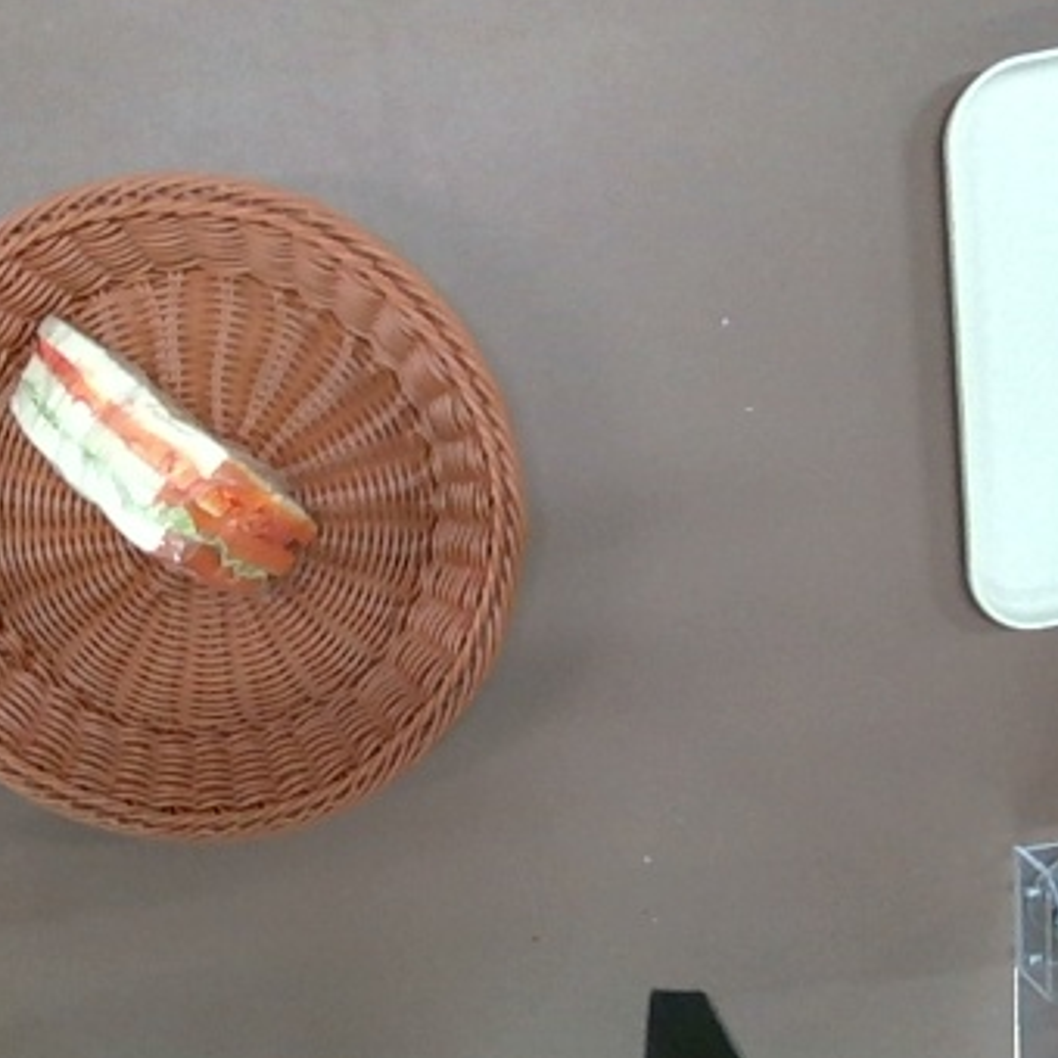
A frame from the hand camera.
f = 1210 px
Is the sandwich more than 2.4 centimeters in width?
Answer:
Yes.
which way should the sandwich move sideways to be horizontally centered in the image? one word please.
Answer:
right
